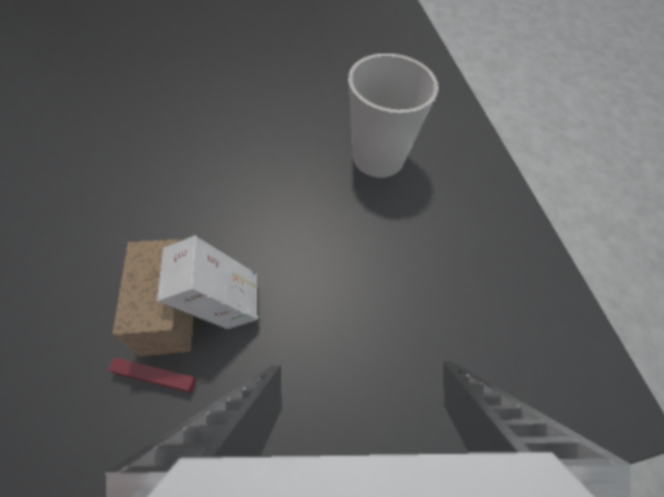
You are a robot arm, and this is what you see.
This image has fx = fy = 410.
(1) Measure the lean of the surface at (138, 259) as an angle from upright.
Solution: about 90 deg
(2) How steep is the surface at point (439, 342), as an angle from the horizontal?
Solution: about 0 deg
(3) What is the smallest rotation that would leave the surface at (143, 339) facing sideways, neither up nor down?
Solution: about 1 deg
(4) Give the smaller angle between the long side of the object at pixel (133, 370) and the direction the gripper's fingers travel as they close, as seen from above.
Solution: about 13 deg
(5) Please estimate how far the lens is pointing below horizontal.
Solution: about 59 deg
